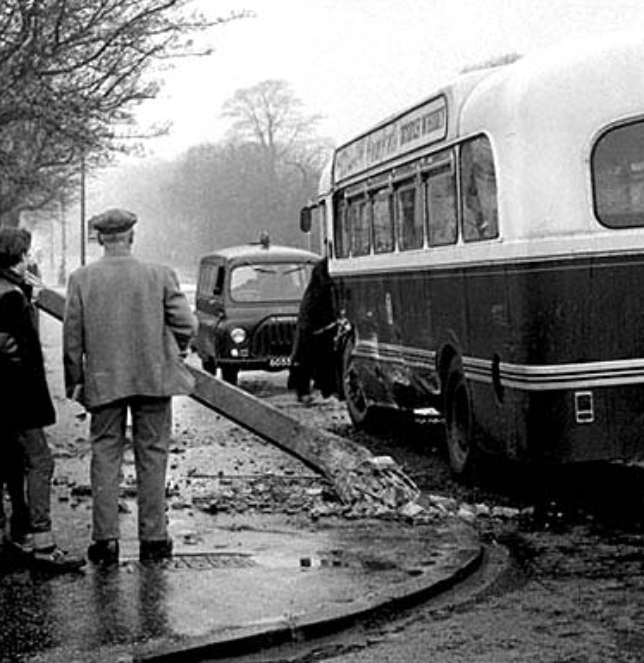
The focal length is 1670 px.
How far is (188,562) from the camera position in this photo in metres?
8.81

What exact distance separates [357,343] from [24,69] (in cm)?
627

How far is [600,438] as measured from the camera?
1025 cm

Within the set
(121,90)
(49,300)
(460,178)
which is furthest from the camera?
(121,90)

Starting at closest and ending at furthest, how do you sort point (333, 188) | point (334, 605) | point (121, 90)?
point (334, 605) → point (333, 188) → point (121, 90)

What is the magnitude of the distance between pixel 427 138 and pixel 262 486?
3105mm

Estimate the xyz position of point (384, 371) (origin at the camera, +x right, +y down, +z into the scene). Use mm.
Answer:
(584, 368, 15480)

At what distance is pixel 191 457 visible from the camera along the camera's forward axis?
14298 millimetres

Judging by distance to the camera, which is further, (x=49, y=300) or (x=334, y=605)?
(x=49, y=300)

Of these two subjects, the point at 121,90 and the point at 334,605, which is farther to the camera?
the point at 121,90

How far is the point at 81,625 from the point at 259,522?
3.20 meters

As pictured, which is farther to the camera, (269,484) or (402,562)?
(269,484)

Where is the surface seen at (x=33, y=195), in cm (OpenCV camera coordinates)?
(-477, -225, 2772)

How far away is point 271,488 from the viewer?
470 inches

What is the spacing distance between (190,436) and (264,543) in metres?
6.98

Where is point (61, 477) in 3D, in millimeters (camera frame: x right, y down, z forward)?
(-1951, 1095, 12476)

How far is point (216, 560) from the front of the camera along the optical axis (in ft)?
29.1

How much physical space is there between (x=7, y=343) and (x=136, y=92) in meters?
14.6

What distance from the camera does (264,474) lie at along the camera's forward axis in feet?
41.9

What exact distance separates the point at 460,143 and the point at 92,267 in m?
3.87

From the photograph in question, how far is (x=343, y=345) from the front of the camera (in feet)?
58.8

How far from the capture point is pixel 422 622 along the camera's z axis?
296 inches

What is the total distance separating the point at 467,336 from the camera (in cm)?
1200
